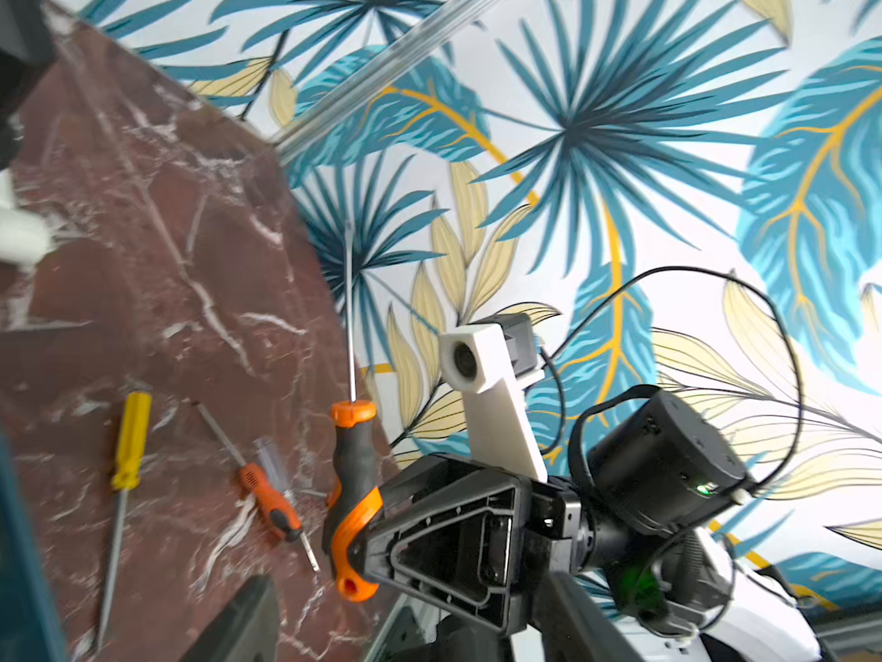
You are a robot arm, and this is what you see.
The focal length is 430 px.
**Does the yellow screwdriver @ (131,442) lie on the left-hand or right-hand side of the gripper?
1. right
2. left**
2

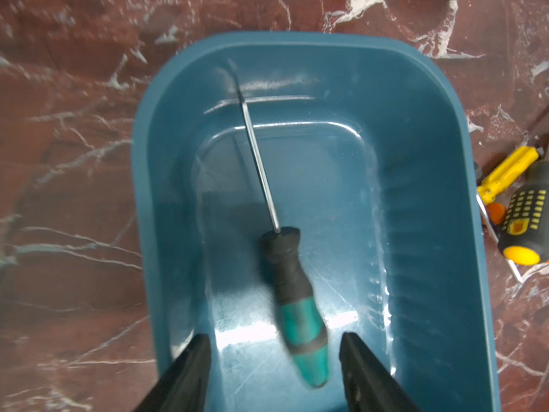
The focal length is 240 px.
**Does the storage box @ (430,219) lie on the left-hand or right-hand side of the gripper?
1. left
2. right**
2

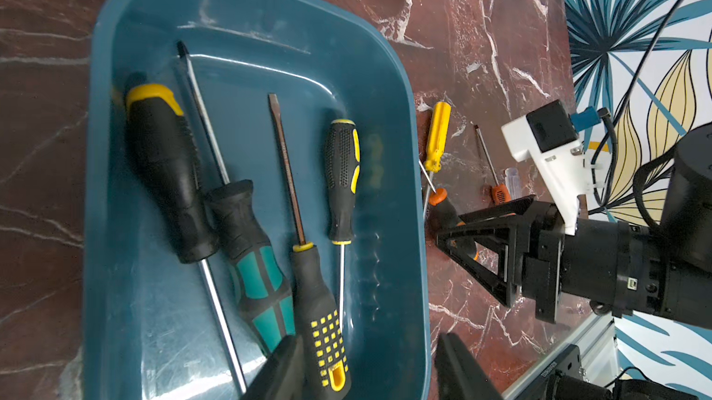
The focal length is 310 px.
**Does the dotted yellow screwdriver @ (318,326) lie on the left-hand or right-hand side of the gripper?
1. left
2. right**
1

